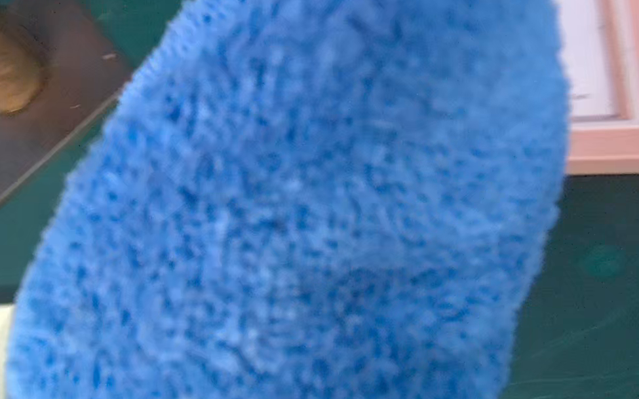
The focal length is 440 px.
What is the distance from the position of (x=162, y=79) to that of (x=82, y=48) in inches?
13.31

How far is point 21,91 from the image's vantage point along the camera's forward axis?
308 millimetres

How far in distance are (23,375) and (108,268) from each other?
18 mm

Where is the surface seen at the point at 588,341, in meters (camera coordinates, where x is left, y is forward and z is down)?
(-0.139, 0.254, 0.072)

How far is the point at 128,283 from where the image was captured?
2.22 inches

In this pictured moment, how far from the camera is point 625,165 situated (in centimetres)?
26.9

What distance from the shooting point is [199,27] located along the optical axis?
0.062 m

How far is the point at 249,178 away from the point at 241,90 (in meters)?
0.011

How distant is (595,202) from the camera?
0.278 m

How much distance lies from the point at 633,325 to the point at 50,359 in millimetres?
285

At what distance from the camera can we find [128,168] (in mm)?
59

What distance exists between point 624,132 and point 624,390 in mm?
125

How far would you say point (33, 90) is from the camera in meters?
0.319

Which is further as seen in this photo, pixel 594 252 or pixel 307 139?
pixel 594 252

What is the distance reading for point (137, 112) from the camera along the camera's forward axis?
0.196 feet

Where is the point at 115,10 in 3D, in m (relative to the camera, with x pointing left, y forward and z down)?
(0.165, 0.350, -0.140)

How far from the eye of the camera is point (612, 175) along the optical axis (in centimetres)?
28.3

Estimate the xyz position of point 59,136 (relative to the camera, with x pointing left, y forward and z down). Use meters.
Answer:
(0.197, 0.313, -0.045)
